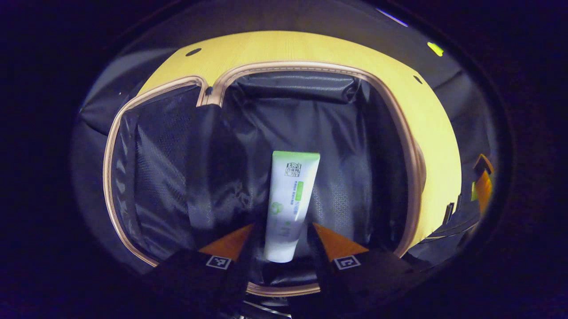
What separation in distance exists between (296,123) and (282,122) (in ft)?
0.06

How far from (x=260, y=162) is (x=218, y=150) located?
6.1cm

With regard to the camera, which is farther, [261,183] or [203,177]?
[261,183]

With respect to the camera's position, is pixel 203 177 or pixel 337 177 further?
pixel 337 177

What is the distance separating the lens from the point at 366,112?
172 mm

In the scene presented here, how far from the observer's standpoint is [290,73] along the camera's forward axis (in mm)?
143

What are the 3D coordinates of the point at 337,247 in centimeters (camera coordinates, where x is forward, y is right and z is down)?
(8.9, 4.3, 7.8)

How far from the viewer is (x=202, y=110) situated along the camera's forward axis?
11.5 centimetres

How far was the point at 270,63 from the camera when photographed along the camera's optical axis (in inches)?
5.19

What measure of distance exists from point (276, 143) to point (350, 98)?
137 mm

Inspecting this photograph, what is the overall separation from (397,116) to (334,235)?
16.8 cm

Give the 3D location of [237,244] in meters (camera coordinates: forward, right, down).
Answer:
(0.096, -0.038, 0.079)

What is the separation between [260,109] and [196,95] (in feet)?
0.31

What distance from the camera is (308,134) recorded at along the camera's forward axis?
0.19 m

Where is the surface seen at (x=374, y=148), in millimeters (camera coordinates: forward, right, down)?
(171, 129, -21)

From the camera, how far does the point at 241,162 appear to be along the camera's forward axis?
0.542 feet

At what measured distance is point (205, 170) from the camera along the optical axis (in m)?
0.11

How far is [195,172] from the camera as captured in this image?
0.11 metres

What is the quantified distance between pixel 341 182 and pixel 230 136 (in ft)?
0.51

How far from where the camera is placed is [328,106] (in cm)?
18.9
